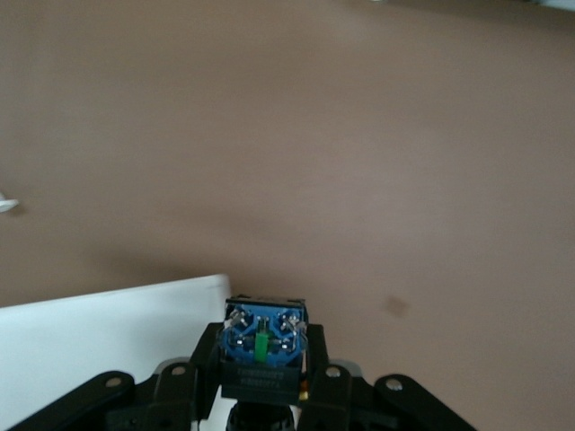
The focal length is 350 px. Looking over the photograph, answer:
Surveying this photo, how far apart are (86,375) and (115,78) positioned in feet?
1.375

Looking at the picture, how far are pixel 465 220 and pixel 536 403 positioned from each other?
26.6 centimetres

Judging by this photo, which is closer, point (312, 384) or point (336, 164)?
point (312, 384)

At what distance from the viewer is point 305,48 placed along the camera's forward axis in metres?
0.500

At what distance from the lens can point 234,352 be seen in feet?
0.478

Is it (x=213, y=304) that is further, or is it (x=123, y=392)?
(x=213, y=304)

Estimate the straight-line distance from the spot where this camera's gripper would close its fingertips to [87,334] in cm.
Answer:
20.4

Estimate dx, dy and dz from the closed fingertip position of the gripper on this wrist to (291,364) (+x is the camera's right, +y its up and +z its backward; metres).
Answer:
(0.012, -0.001, 0.020)

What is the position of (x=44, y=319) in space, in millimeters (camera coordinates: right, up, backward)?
(-206, -86, -290)

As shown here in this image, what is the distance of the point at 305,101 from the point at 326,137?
0.201ft

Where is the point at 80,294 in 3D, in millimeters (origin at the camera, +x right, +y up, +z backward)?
(-310, -114, -511)

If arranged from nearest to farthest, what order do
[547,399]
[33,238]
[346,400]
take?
[346,400] → [547,399] → [33,238]

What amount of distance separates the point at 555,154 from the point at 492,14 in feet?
0.708

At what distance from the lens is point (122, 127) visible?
1.681ft

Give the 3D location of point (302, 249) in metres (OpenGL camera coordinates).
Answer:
(0.018, -0.046, -0.493)

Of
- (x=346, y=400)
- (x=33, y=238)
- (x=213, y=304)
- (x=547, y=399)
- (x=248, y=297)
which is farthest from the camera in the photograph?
(x=33, y=238)

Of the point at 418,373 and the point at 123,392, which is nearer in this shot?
the point at 123,392

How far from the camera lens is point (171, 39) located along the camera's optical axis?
1.680ft

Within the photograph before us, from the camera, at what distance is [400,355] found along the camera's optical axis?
482mm

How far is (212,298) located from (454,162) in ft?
1.255

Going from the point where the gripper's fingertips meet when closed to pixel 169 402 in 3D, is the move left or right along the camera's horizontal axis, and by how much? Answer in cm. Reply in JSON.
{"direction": "left", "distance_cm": 2.3}

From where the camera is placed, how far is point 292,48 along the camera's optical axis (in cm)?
50.1

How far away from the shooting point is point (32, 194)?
51.8cm

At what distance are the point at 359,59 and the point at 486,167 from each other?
23.4cm

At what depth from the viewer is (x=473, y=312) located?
1.566 ft

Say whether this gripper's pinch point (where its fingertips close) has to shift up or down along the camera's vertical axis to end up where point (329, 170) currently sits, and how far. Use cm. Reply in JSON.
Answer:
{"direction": "up", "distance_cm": 12.6}

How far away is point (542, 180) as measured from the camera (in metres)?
0.476
